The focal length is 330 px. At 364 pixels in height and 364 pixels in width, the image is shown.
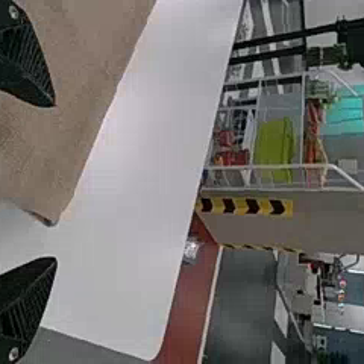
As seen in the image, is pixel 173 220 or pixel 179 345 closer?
pixel 173 220

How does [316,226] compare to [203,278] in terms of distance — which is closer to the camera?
[316,226]

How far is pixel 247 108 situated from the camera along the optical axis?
2.505m

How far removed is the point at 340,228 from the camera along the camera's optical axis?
2462mm

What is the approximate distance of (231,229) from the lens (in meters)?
2.937

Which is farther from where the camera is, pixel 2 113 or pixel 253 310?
pixel 253 310

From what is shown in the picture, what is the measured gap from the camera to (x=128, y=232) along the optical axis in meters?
0.510

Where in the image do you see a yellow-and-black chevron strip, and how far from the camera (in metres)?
(246, 207), 2.579 metres

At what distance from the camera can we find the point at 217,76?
2.962ft

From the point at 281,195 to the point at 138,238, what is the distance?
2.058 meters

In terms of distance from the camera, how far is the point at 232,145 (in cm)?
210.2

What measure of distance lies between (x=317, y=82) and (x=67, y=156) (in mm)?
2025

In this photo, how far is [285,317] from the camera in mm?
7606

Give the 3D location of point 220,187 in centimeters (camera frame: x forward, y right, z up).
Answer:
(221.5, 26.0, -3.6)

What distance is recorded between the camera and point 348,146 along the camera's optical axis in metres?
2.522

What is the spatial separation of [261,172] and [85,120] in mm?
1639

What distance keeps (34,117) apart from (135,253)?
0.272m

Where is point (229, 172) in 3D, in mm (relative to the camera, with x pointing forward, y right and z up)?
(2263, 328, 68)
